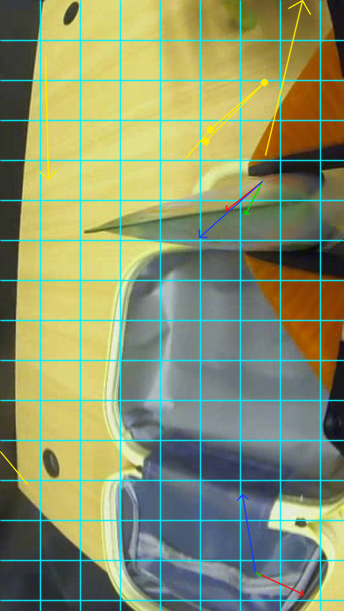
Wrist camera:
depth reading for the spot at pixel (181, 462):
33.2 centimetres
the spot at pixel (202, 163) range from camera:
35.9 centimetres
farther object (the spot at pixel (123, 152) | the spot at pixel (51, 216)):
The spot at pixel (51, 216)
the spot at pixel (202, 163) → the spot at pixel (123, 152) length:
14.5 centimetres
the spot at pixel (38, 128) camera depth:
56.9 centimetres
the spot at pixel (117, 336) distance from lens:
36.6 centimetres
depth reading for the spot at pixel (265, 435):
32.3 centimetres
